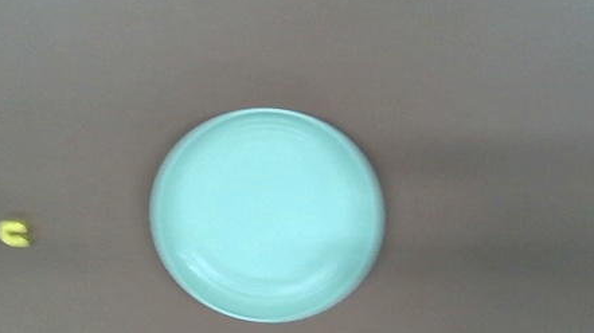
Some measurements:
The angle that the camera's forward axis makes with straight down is 14°.
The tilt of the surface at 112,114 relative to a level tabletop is 0°.
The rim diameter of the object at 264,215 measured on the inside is 7.6 inches.
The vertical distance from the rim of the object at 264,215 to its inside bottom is 0.7 inches.
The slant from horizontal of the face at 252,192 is 2°.
